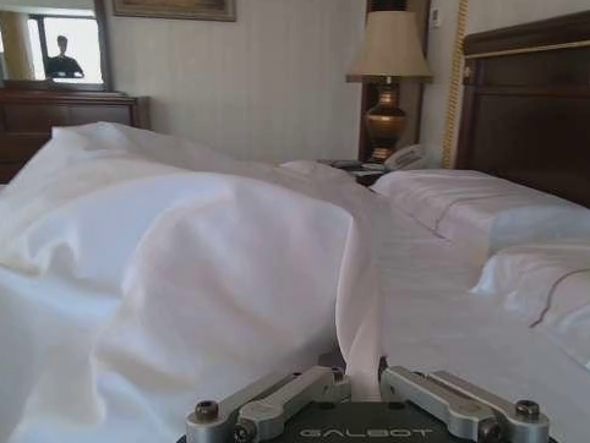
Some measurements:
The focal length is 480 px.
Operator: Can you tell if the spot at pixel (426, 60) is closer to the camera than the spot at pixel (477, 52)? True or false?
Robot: false
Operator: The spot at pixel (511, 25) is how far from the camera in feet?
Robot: 5.7 ft
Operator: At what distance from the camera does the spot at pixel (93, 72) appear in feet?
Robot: 11.0 ft
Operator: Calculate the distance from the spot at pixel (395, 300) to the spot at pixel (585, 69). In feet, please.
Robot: 3.1 ft
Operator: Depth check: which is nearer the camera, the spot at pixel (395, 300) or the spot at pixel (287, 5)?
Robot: the spot at pixel (395, 300)
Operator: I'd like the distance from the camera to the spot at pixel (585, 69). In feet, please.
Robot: 4.3 ft
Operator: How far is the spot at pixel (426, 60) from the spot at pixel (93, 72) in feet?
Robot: 7.3 ft
